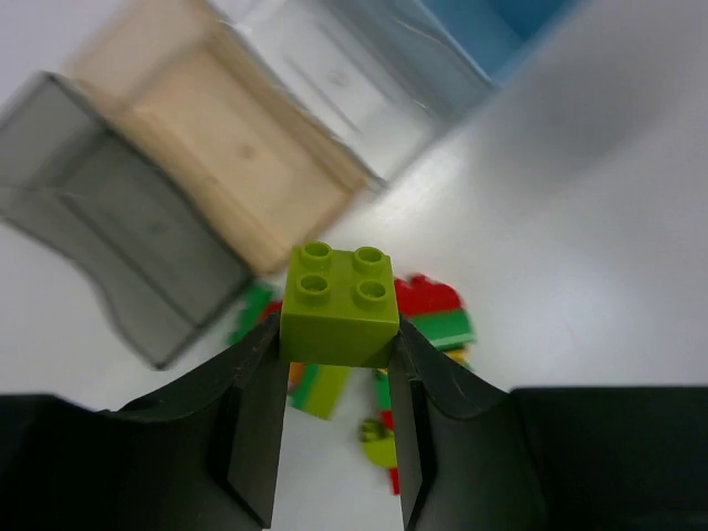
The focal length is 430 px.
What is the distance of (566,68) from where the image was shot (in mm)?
293

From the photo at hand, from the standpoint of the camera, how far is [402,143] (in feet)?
0.966

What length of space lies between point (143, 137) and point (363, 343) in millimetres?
252

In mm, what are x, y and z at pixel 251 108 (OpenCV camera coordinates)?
(-72, -106, 292)

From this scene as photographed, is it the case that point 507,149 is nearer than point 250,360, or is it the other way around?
point 250,360

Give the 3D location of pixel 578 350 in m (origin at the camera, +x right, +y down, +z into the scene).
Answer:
(0.155, 0.059, 0.304)

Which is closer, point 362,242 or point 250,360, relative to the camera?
point 250,360

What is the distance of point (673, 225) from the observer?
300 millimetres

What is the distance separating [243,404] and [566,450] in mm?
67

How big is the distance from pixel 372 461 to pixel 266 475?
189 mm

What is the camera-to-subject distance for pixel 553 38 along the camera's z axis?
29.2cm

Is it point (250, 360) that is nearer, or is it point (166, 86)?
point (250, 360)

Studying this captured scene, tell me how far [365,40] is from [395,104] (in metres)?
0.047

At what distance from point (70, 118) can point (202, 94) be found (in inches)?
3.32

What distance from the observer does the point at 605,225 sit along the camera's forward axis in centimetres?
29.9

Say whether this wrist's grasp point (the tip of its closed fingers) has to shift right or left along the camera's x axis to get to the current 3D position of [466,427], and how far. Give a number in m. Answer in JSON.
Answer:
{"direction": "right", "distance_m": 0.018}

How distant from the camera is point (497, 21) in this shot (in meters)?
0.288

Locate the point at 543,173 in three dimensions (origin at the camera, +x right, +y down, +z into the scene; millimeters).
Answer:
(127, -64, 296)

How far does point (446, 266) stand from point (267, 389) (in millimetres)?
213

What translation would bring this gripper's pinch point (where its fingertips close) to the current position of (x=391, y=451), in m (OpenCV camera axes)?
(0.028, 0.100, 0.126)

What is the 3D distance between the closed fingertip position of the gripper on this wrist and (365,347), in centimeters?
3.1

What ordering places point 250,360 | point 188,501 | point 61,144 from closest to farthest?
1. point 188,501
2. point 250,360
3. point 61,144

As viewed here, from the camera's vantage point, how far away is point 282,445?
0.305 metres

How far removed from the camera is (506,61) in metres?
0.291

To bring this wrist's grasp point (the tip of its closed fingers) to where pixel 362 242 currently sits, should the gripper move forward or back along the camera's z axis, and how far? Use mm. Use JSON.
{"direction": "forward", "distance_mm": 149}

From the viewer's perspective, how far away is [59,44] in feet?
0.944

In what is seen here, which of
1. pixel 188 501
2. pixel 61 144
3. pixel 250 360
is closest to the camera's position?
pixel 188 501
